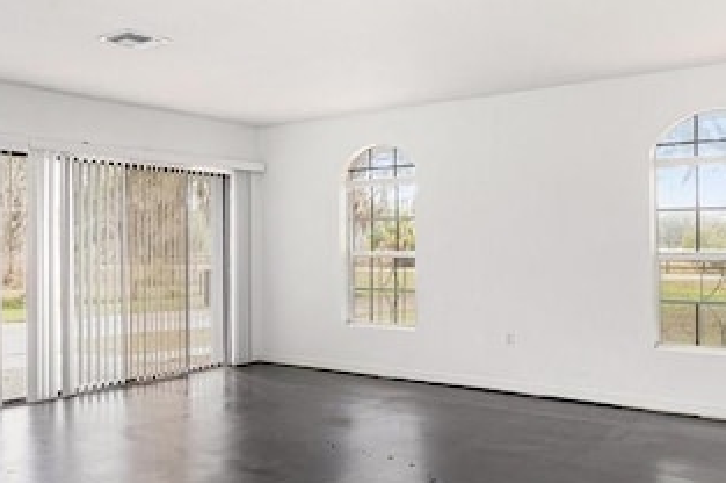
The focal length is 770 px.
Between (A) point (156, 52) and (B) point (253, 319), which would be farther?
(B) point (253, 319)

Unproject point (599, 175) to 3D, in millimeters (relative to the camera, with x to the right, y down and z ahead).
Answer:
(1920, -534, 6152)

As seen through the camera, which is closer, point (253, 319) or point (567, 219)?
point (567, 219)

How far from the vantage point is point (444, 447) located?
196 inches

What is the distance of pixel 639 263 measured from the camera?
594 centimetres

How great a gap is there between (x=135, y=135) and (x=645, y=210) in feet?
15.1

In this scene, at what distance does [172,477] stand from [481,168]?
3.85 metres

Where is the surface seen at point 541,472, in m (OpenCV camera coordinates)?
(1.03, 1.33, 4.38)

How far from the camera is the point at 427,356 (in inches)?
288

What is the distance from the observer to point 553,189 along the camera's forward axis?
21.1 feet

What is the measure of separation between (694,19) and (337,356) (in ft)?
16.0

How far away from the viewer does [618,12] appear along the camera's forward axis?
4.39 meters

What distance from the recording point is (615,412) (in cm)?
586

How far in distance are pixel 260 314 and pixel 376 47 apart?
428cm

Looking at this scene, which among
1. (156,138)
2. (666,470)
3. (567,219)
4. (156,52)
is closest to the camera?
(666,470)

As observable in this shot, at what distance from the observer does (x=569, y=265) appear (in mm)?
6314

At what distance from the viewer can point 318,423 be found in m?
5.67

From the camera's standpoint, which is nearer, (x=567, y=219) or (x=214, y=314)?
(x=567, y=219)

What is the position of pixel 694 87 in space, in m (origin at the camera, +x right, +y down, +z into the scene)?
(2.50, -1.16, 5.69)

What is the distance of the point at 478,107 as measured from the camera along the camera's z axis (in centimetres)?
690

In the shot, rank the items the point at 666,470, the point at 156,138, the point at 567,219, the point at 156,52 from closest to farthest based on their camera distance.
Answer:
the point at 666,470 → the point at 156,52 → the point at 567,219 → the point at 156,138

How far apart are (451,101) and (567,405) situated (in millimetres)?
2886

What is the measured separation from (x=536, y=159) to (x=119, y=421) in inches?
155
